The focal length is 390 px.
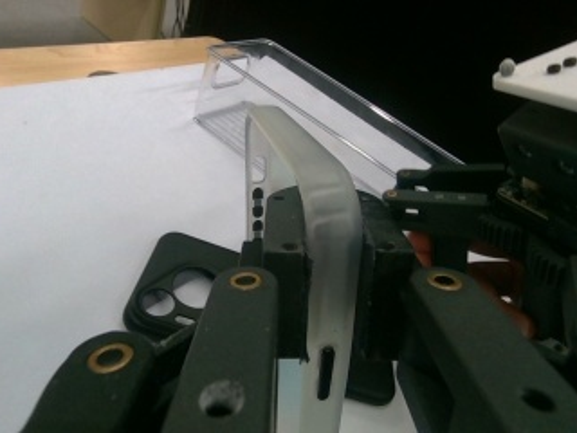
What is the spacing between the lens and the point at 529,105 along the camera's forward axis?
16.5cm

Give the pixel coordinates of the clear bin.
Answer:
(294, 89)

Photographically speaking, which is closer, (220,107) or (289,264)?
(289,264)

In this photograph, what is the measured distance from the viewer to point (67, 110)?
1.067ft

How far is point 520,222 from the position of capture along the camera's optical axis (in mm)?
173

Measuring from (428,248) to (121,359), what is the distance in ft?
0.560

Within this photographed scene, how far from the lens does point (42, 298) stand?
20.6 cm

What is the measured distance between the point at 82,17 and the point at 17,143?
2.271m

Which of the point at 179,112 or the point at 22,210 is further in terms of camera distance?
the point at 179,112

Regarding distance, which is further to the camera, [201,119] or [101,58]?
[101,58]

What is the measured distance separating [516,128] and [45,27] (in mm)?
2288

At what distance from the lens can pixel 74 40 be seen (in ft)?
6.127

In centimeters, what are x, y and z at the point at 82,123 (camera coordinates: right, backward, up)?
(-17.2, -32.1, 7.7)

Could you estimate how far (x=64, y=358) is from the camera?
0.189m

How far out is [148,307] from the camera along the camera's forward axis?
8.54 inches

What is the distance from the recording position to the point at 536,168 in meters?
0.166

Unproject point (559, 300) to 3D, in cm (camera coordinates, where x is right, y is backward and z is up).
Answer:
(10.2, -14.8, -3.1)
